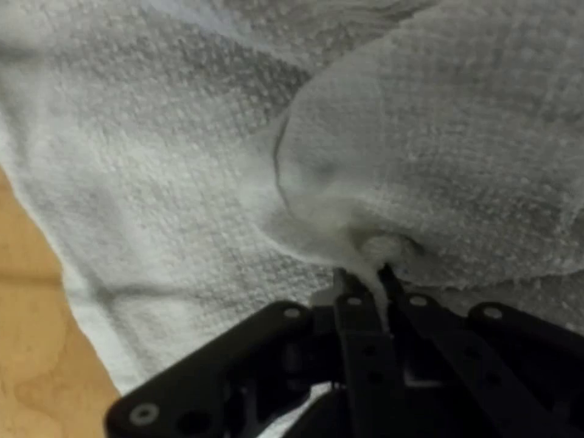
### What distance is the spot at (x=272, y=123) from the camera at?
Estimated at 14.1 centimetres.

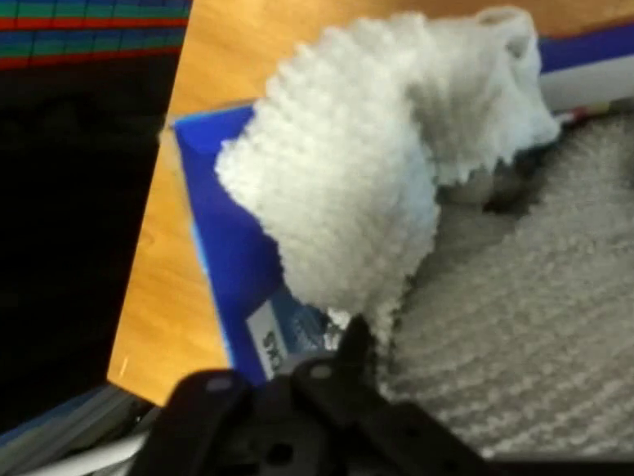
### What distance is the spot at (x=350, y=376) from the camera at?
Estimated at 11.8 centimetres.

